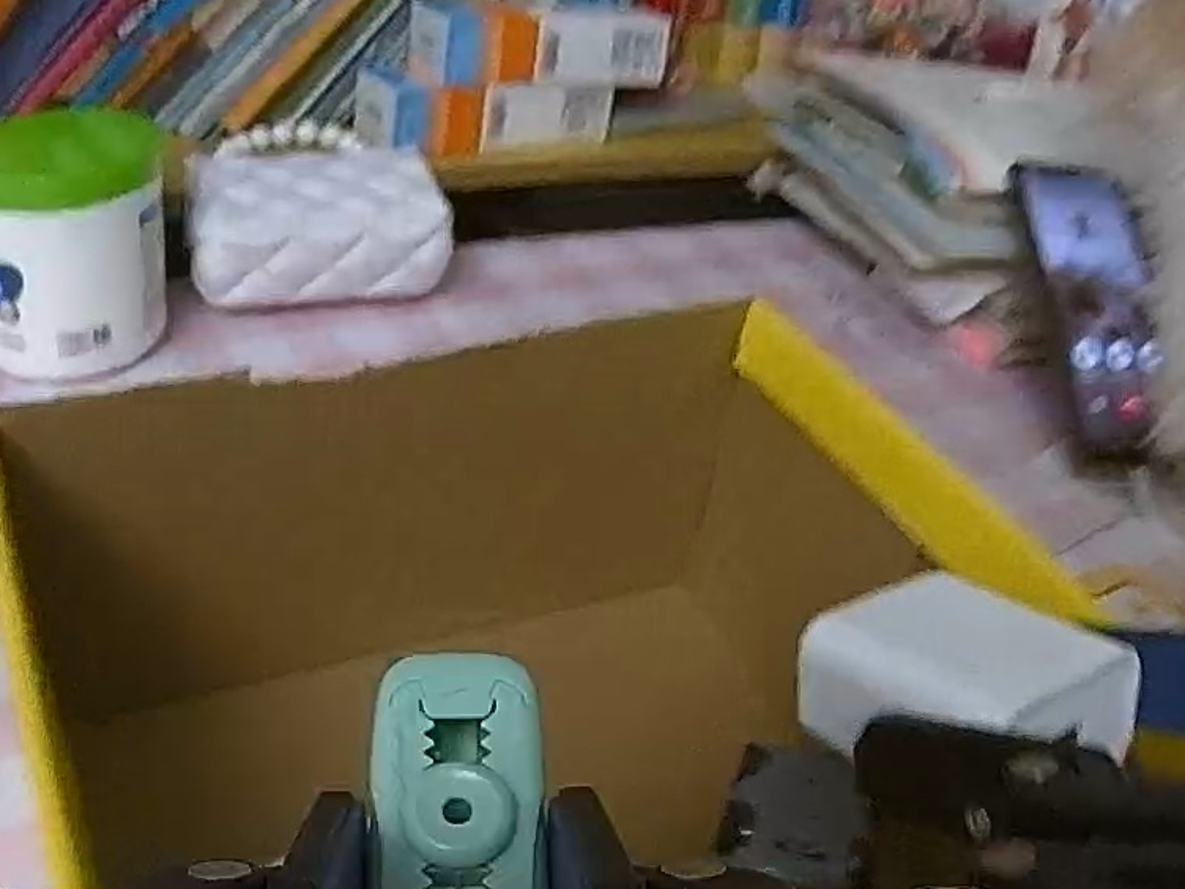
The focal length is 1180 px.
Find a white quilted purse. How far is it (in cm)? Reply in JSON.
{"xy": [322, 226], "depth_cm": 53.4}
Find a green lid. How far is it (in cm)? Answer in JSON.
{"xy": [62, 156], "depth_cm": 45.8}
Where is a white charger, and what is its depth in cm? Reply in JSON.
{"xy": [962, 678], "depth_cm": 18.0}
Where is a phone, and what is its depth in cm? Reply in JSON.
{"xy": [1094, 316], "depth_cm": 51.4}
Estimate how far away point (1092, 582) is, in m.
0.46
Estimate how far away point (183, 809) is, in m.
0.33
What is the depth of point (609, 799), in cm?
35.5
